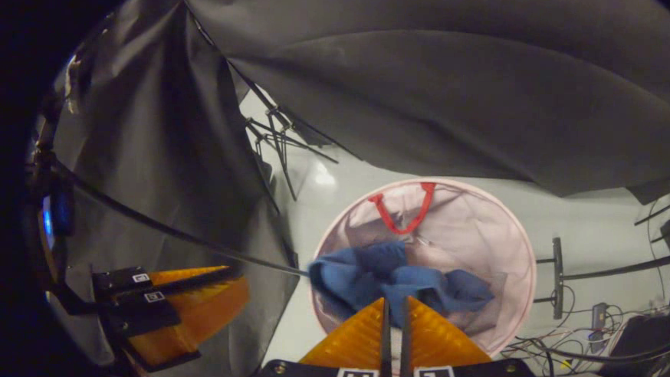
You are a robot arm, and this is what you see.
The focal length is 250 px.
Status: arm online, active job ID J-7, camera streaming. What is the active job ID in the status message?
J-7
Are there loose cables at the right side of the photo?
Yes, there are.
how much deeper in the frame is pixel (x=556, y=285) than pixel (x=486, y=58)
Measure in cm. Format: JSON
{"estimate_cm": 14.5}
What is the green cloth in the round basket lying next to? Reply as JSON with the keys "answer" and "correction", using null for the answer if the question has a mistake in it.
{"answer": null, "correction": "The cloth in the round basket is blue, not green."}
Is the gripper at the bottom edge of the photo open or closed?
The gripper looks nearly closed, with only a narrow gap between its fingertips.
